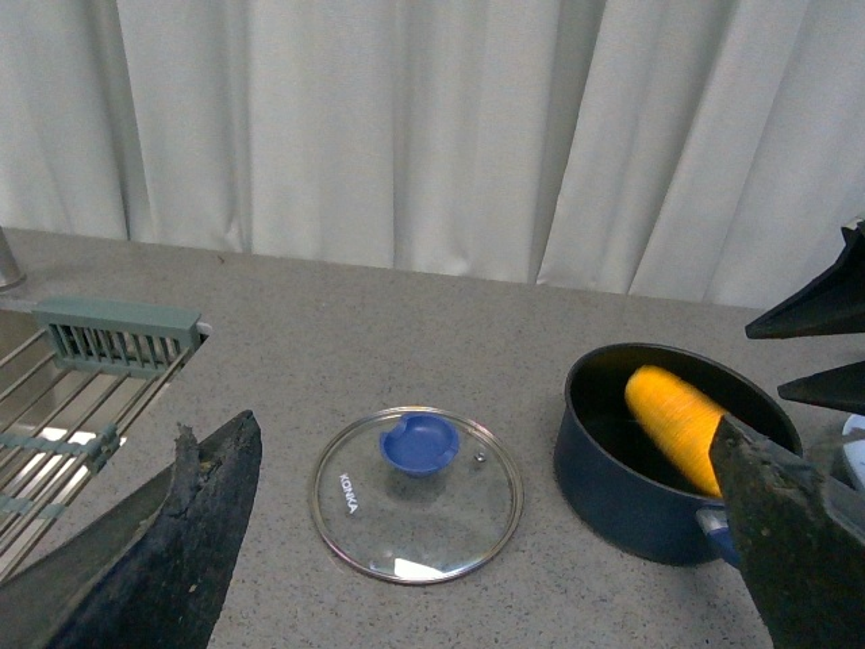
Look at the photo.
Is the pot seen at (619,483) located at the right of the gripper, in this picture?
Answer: yes
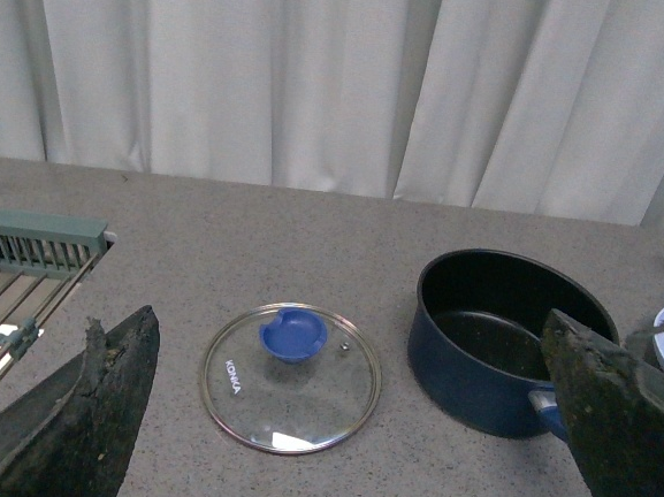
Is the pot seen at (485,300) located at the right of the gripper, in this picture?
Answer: yes
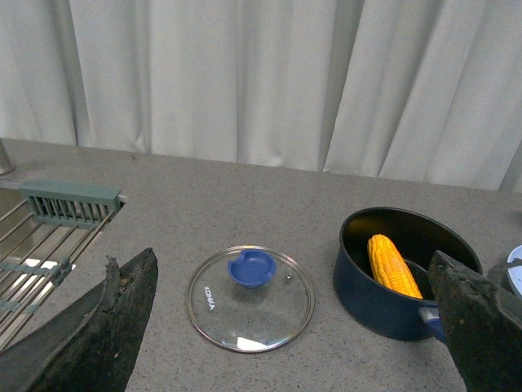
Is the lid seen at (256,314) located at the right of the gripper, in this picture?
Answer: no
